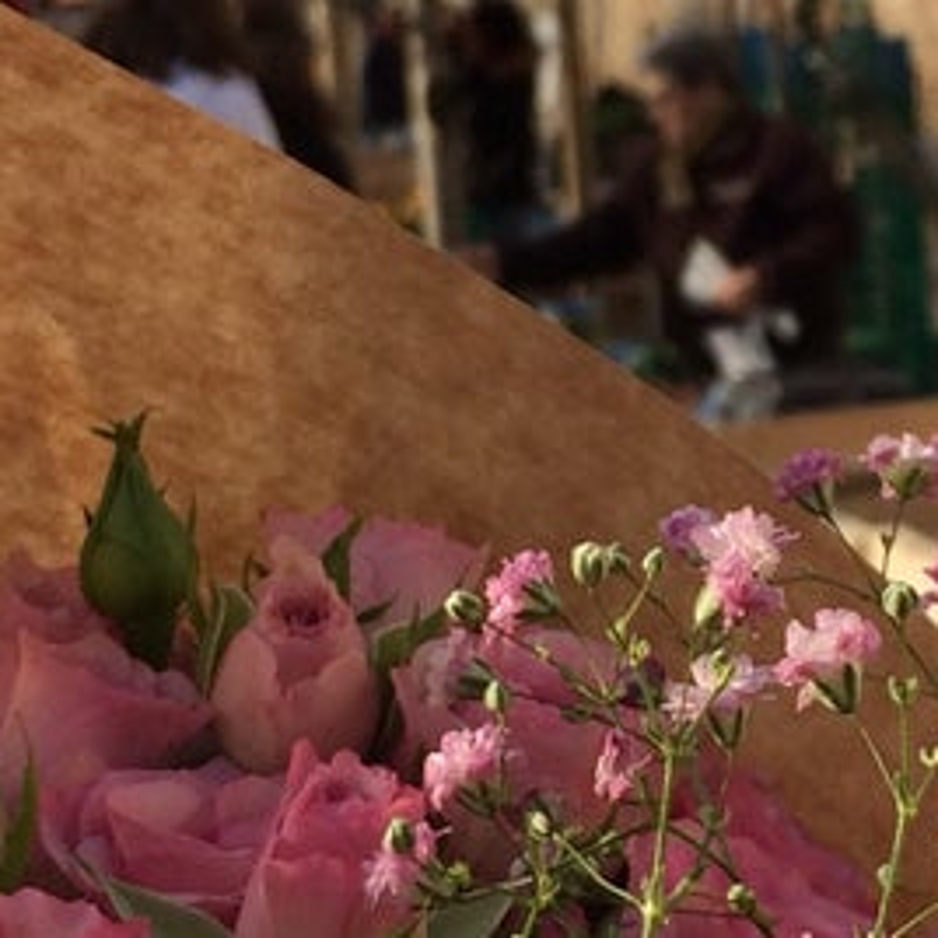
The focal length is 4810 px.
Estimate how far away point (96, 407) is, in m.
0.815
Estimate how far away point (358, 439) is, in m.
0.824
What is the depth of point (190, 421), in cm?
81.8
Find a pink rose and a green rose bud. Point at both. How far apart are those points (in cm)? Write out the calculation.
Pink rose: pixel (82, 708), depth ≈ 78.9 cm
Green rose bud: pixel (138, 551), depth ≈ 80.7 cm
Gap across the image ≈ 2.6 cm
Depth gap = 80.7 − 78.9 = 1.8 cm
Straight-line distance = √(gap across the image² + depth gap²) = √(2.6² + 1.8²) = 3.2 cm
